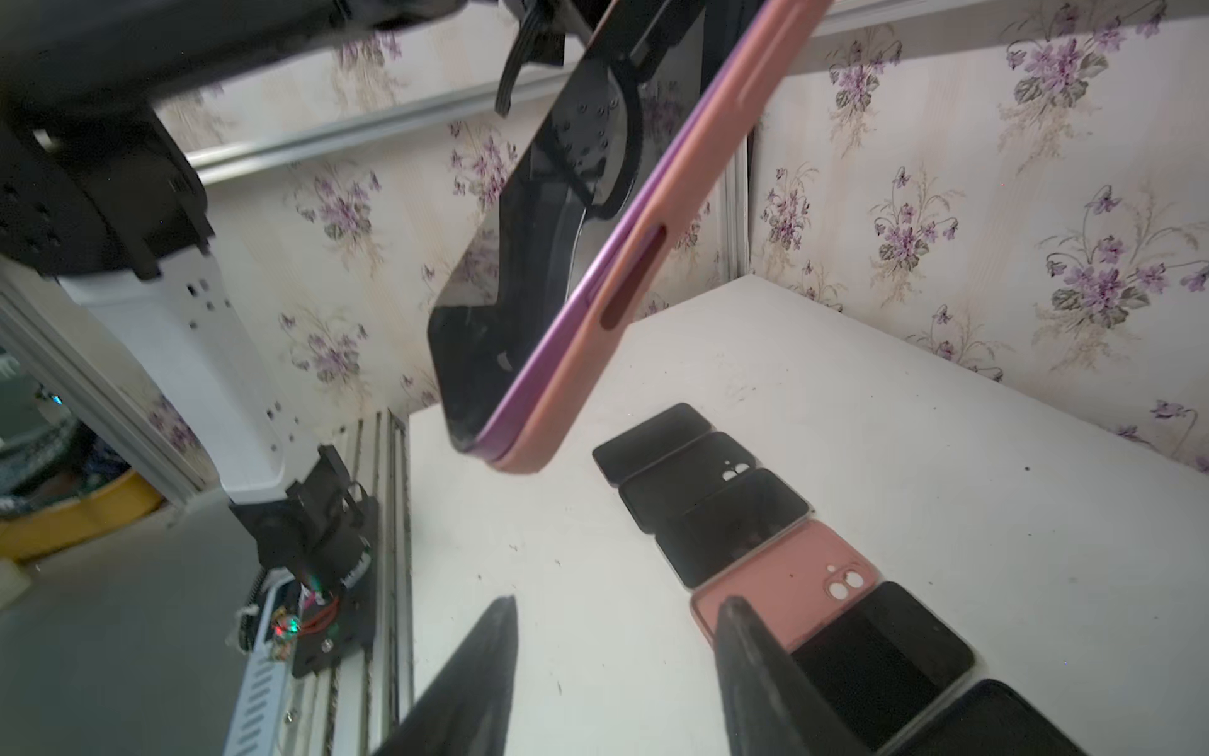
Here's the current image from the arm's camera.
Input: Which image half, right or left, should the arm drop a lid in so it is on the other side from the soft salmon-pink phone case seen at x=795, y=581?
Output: left
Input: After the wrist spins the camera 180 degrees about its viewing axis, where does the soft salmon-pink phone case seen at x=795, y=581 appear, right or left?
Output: left
